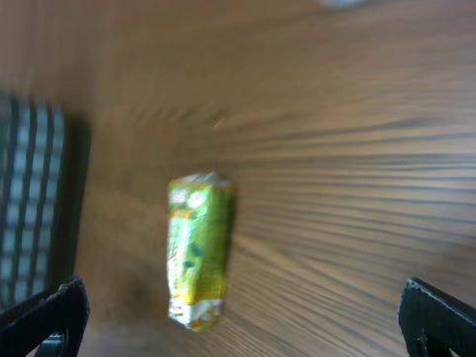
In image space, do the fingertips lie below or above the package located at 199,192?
The fingertips appear below the package located at 199,192 in the picture.
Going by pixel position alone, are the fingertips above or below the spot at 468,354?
In the photo, the fingertips are above the spot at 468,354.
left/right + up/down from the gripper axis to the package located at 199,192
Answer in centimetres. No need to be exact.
Move the gripper 4 cm to the left and 6 cm down.
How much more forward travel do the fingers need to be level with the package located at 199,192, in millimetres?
181 mm from the fingertips.
